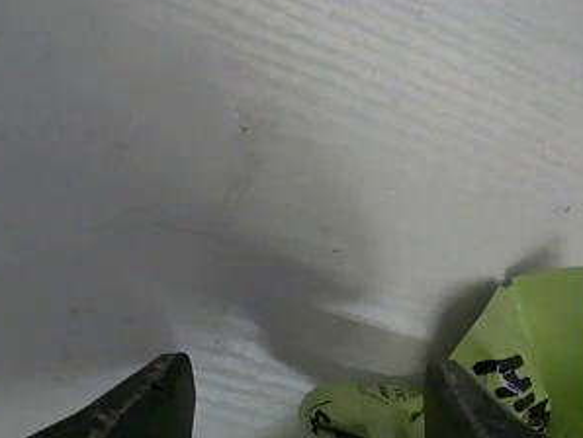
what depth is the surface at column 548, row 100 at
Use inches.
6.3 inches.
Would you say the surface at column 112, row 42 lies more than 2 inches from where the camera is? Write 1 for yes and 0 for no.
1
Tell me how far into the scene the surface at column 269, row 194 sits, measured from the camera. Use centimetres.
15.1 centimetres.
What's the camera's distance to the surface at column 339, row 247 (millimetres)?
159 millimetres.
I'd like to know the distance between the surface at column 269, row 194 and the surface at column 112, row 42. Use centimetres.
4.0 centimetres.
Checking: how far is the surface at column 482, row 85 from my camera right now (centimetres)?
15.5 centimetres.
